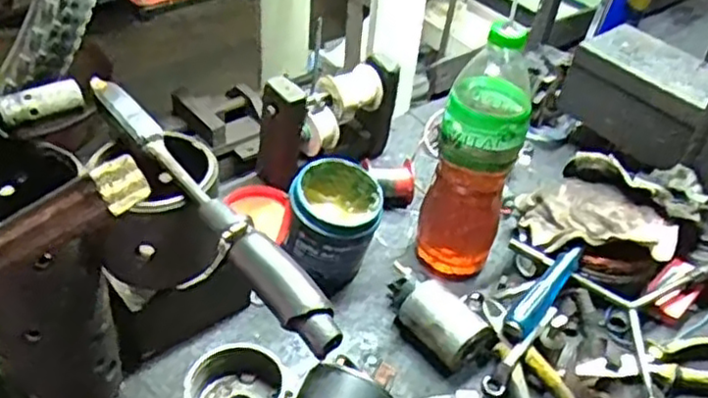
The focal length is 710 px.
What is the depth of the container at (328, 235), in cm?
71.8
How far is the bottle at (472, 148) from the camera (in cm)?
70.2
